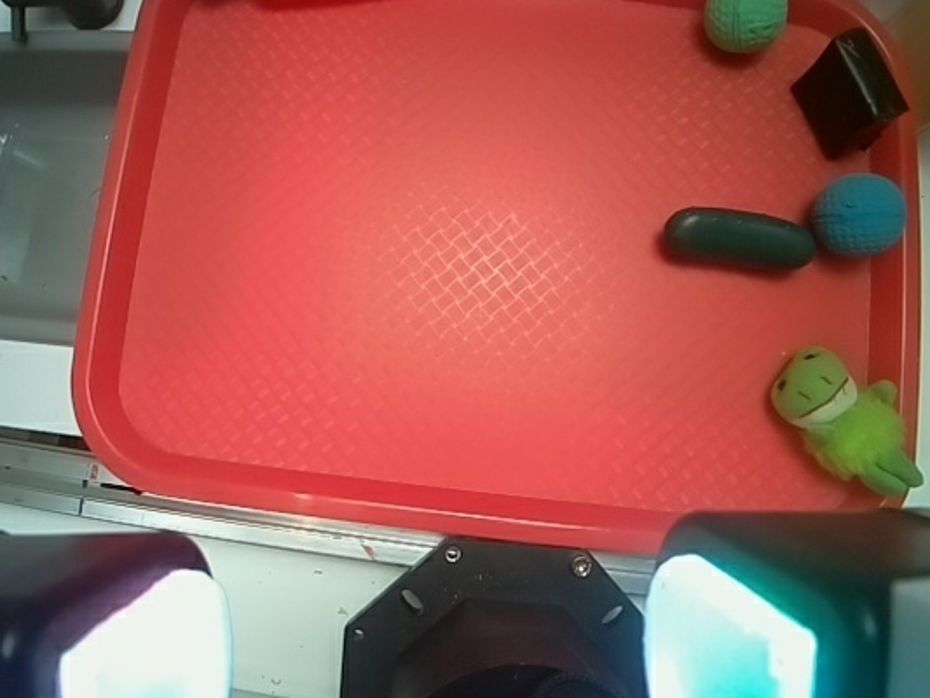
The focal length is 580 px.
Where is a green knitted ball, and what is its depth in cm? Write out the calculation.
Location: (745, 11)
Endpoints: (704, 12), (787, 12)
Span in pixels = 787 − 704 = 83 px
Actual span ≈ 4.0 cm
Distance from the camera = focal length × actual span ÷ span in pixels = 580 × 4.0 ÷ 83 = 28.0 cm
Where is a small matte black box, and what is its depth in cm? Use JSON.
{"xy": [850, 95], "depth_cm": 25.9}
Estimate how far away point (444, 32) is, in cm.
30.7
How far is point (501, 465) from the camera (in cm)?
28.5
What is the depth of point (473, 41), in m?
0.31
